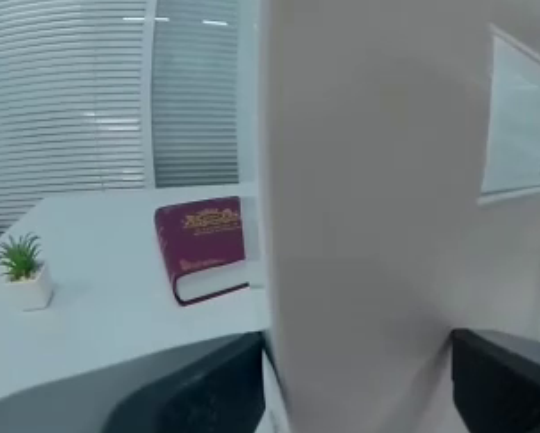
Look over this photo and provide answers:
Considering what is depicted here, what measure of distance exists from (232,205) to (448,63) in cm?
45.2

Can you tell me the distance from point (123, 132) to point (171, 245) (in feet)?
2.005

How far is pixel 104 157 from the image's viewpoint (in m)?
0.820

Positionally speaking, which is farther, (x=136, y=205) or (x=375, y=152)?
(x=136, y=205)

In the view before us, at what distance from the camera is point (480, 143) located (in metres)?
0.063

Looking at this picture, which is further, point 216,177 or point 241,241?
point 216,177

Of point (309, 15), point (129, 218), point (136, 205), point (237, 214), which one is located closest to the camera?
point (309, 15)

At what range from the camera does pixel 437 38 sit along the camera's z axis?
0.050 m

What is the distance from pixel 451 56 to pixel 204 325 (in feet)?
1.039

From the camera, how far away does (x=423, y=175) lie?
0.200ft

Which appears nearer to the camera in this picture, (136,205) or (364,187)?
(364,187)

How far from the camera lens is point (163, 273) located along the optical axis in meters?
0.384

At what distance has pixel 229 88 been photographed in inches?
31.94

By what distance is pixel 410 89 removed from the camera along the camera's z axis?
0.054 metres

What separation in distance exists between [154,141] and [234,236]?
0.606 meters

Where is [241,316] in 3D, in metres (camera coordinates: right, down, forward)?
(-0.035, 0.113, 0.308)

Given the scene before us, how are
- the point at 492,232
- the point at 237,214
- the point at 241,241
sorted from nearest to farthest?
the point at 492,232 < the point at 241,241 < the point at 237,214

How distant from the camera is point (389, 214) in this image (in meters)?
0.062

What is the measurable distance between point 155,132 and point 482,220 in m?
0.907

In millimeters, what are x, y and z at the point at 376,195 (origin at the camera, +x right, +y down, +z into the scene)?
(25, -5, 60)

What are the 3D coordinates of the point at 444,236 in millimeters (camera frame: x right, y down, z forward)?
(51, 7, 69)

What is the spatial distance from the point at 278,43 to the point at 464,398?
0.395 ft

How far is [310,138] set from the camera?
0.053 meters
